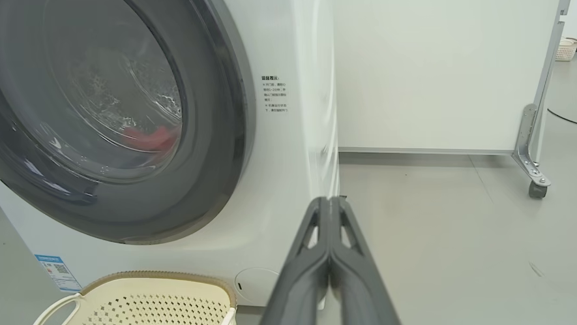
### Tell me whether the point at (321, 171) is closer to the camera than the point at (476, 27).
yes

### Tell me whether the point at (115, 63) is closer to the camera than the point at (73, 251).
yes

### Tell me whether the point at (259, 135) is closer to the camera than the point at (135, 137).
yes

